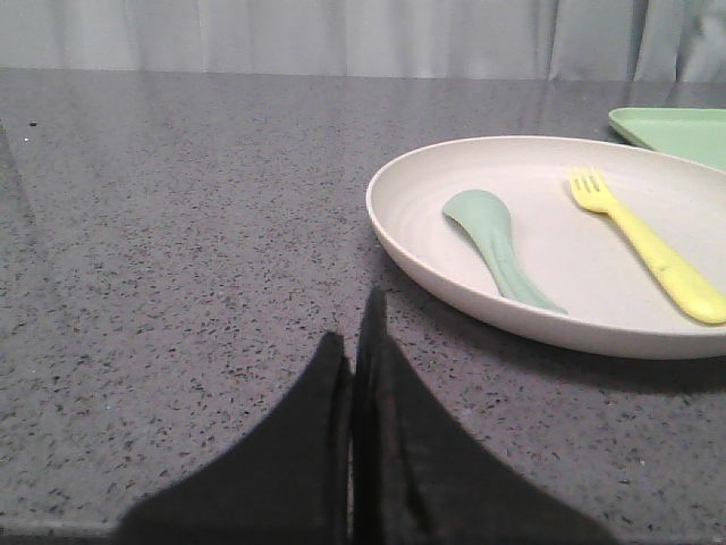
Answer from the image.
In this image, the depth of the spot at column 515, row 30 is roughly 69.2cm.
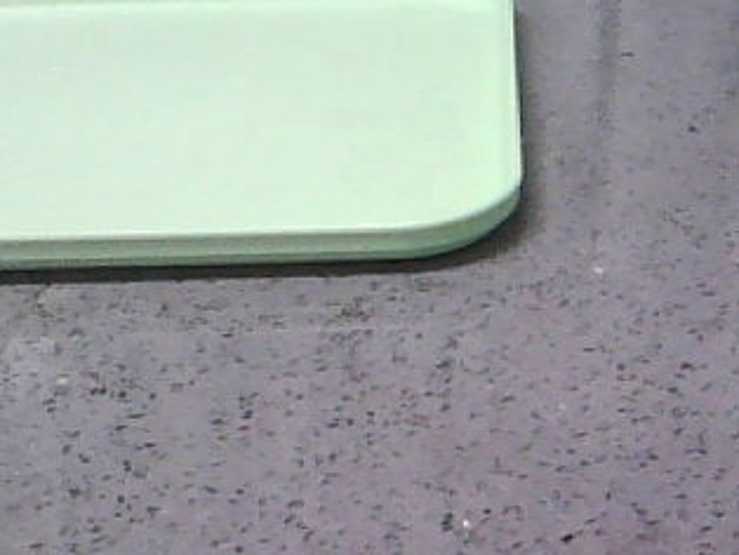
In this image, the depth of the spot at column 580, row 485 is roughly 22.7cm.
